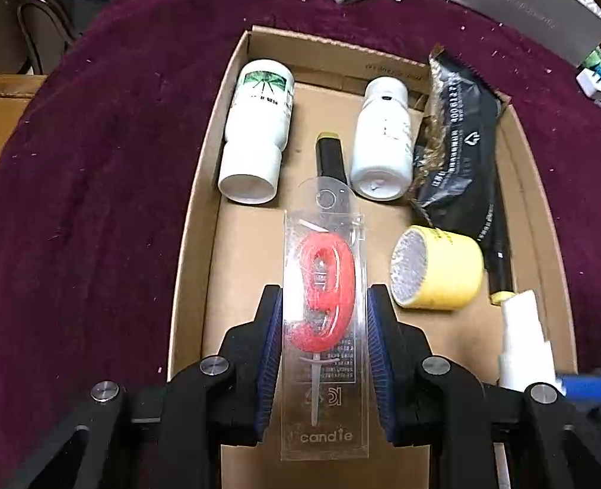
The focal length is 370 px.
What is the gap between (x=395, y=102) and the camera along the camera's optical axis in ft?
0.647

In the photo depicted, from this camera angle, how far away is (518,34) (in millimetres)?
353

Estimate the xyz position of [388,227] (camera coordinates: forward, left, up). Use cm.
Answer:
(20.0, -4.9, 0.9)

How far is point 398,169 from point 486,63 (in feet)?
0.777

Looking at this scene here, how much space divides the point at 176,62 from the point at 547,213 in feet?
0.857

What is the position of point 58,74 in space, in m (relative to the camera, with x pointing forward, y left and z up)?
(0.181, 0.162, 0.105)

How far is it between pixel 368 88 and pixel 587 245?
0.772 ft

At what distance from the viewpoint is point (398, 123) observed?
0.188 meters

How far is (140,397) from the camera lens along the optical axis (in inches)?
2.90

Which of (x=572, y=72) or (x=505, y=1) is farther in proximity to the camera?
(x=572, y=72)

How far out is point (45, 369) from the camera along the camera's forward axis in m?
0.132

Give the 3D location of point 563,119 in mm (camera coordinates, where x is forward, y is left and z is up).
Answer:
(308, -292, 131)

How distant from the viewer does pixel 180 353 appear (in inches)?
5.11

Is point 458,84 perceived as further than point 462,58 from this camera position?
No

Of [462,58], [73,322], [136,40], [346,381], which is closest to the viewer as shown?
[346,381]

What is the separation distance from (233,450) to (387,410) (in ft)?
0.330

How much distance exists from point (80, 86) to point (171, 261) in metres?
0.129

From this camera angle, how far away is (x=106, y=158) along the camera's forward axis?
6.82 inches

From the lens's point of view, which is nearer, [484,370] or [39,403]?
[39,403]

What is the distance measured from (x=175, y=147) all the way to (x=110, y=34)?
113mm

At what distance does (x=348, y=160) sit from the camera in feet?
0.694

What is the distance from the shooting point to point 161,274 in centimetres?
16.3

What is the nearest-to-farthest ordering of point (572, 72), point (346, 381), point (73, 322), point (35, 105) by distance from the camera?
1. point (346, 381)
2. point (73, 322)
3. point (35, 105)
4. point (572, 72)
